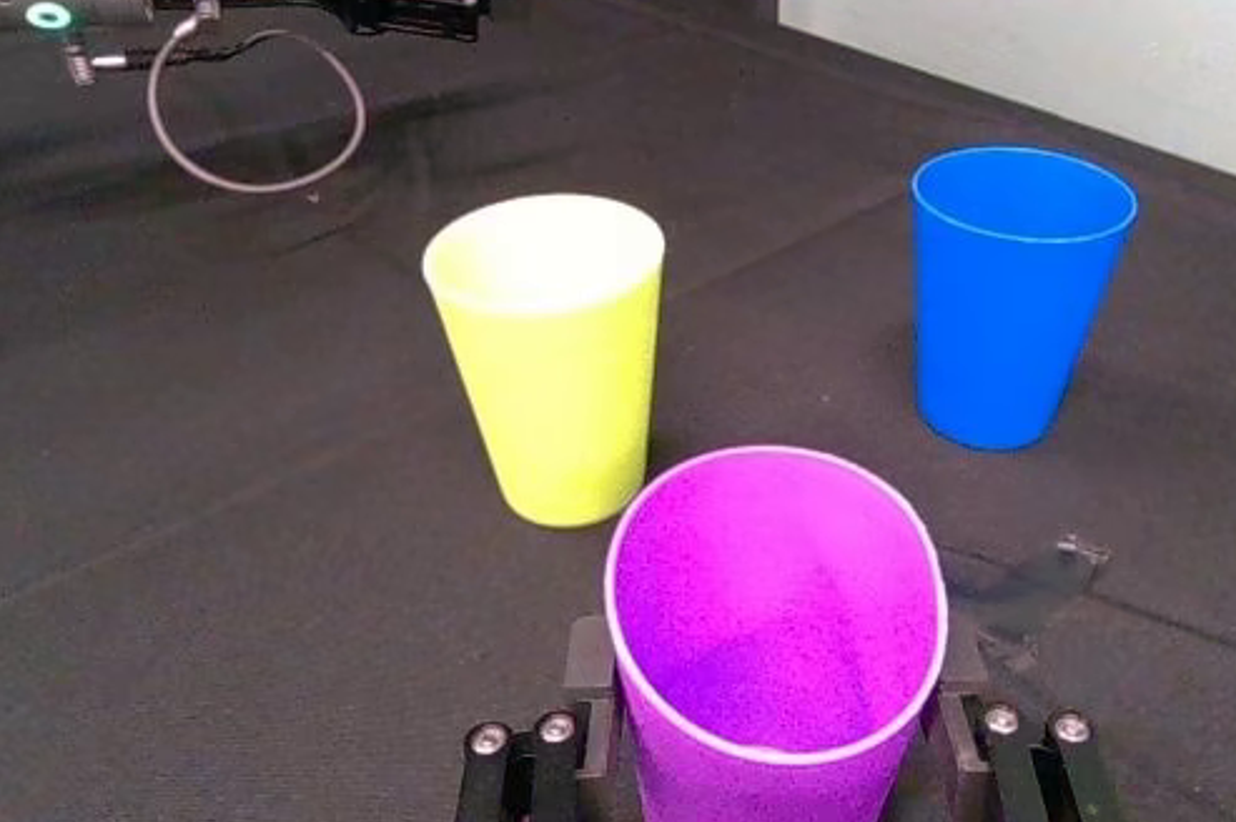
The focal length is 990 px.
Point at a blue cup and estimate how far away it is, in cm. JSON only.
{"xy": [1044, 266], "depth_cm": 26.7}
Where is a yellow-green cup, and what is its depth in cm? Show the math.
Location: (555, 442)
Endpoints: (544, 196), (544, 522)
Apparent span = 522 - 196 = 326 px
Actual span ~ 9.5 cm
Distance = focal length * actual span / apparent span = 990 * 9.5 / 326 = 28.8 cm
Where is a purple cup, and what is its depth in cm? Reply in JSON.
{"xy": [773, 585], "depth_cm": 18.9}
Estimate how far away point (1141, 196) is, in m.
0.463
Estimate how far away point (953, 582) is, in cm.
27.3
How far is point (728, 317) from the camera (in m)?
0.385
